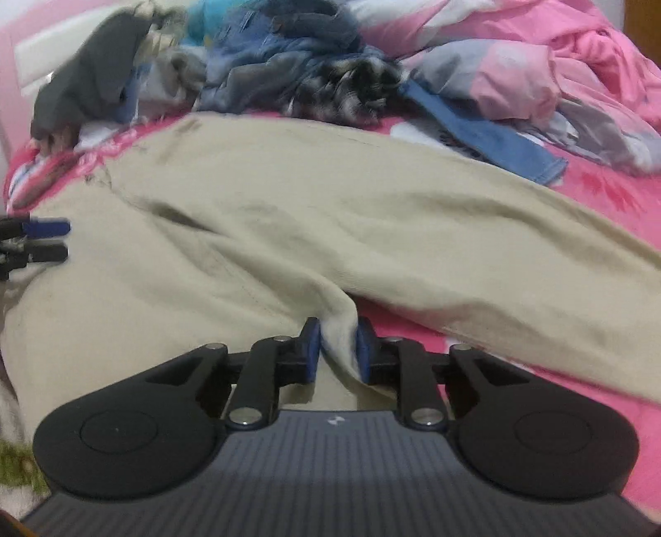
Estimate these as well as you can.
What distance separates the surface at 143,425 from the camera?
The surface at 143,425 sits about 4.8 centimeters away.
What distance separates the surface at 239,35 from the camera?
The surface at 239,35 sits about 43.6 centimeters away.
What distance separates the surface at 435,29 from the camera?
The surface at 435,29 sits about 39.9 centimeters away.
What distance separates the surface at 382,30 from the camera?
The surface at 382,30 sits about 40.9 centimeters away.
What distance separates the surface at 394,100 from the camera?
The surface at 394,100 sits about 41.7 centimeters away.
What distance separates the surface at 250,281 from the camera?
The surface at 250,281 sits about 15.4 centimeters away.
